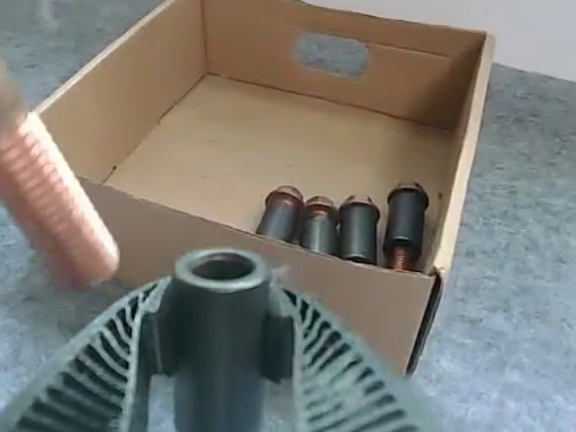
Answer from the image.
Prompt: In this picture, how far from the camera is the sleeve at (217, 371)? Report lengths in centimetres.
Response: 11.1 centimetres

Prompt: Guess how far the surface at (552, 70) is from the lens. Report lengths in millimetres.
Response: 401 millimetres

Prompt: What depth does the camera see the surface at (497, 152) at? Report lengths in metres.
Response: 0.337 metres

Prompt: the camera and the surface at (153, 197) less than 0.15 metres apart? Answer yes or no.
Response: no

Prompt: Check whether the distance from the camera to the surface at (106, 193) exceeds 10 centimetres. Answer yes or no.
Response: yes

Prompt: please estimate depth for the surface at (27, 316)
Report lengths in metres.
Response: 0.270 metres

